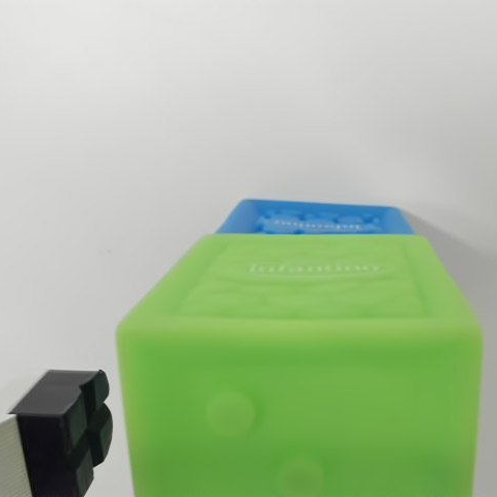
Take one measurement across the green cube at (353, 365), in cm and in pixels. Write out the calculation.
Physical size ≈ 5.3 cm
Edge pixels: (120, 365), (479, 365)
Apparent size = 479 − 120 = 359 px
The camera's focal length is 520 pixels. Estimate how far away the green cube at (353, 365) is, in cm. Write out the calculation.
Distance from the camera = focal length × physical size ÷ apparent size = 520 × 5.3 ÷ 359 = 7.7 cm
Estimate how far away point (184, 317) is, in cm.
7.9
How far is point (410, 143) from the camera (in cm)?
17.1
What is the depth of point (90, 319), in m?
0.186
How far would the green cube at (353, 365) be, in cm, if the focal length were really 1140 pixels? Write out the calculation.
Distance from the camera = focal length × physical size ÷ apparent size = 1140 × 5.3 ÷ 359 = 16.8 cm
